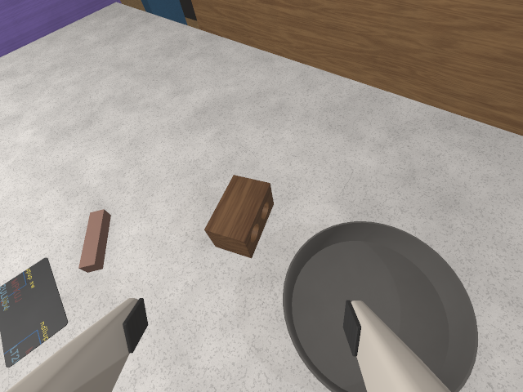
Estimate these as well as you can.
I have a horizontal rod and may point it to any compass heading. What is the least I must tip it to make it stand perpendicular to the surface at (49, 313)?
90 degrees.

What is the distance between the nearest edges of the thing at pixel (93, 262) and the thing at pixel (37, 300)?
0.03 m.

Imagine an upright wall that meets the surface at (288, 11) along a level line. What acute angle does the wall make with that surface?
0 degrees.

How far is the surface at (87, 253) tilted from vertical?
90 degrees.

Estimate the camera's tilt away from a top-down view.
35 degrees.

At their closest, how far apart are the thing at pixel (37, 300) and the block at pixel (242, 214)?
0.15 m.

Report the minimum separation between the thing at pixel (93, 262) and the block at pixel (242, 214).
0.12 m.

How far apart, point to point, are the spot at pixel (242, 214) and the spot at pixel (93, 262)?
0.15 m.

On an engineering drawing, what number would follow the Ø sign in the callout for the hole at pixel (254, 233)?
0.02 m.

